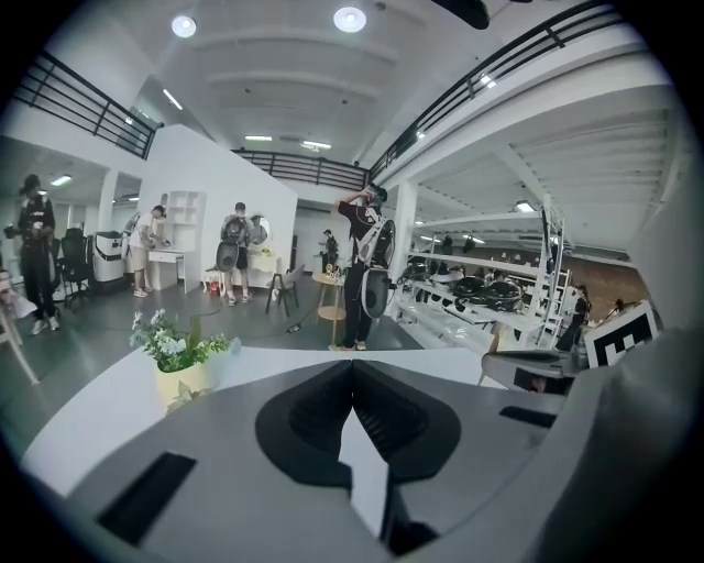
depth from camera for pixel (375,241)
(1) 4.9 feet
(2) 2.4 feet
Answer:
1
What's the distance to pixel (340,142) from the camera position?
(1) 21.8 feet
(2) 32.5 feet
(3) 48.3 feet
Answer:
1
Say whether pixel (230,371) is located less than 0.8 feet from the camera that shot this.
(1) Yes
(2) No
Answer:
2
Tell me the distance from the viewpoint to pixel (383,243).
(1) 11.9 feet
(2) 7.9 feet
(3) 5.3 feet
Answer:
3
What's the camera depth reading for pixel (282,297)?
(1) 17.0 feet
(2) 11.0 feet
Answer:
2
What distance separates pixel (217,167) from the camera?
(1) 14.9 feet
(2) 9.0 feet
Answer:
2
what depth is pixel (435,333) at
(1) 6.6 feet
(2) 9.4 feet
Answer:
2
Measure the straight-line distance from pixel (282,297) to pixel (340,142).
(1) 14.9 feet
(2) 25.2 feet
(3) 8.8 feet
Answer:
2
